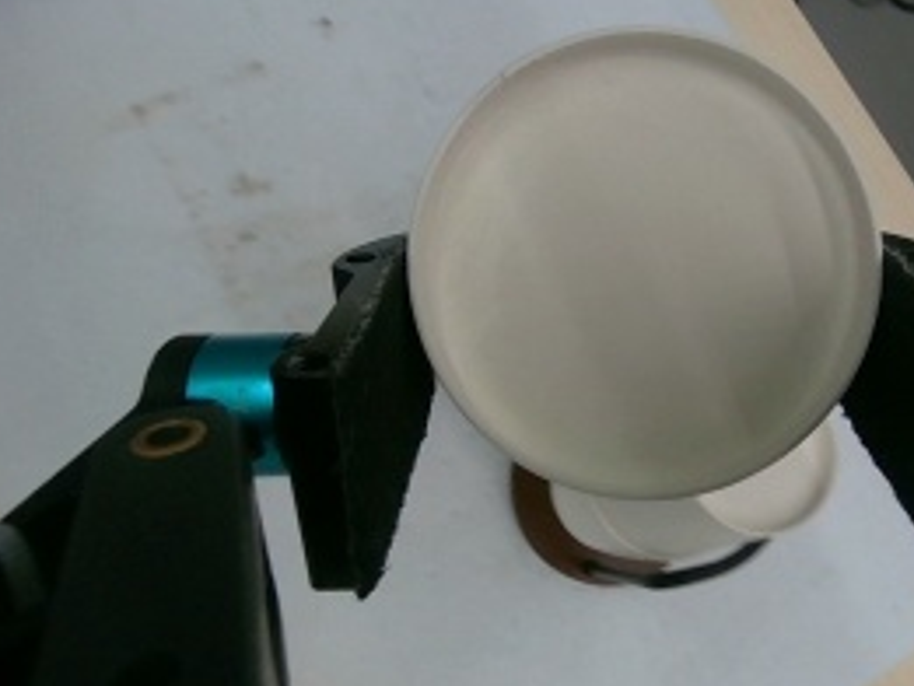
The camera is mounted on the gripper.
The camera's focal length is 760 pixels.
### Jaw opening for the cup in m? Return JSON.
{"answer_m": 0.059}

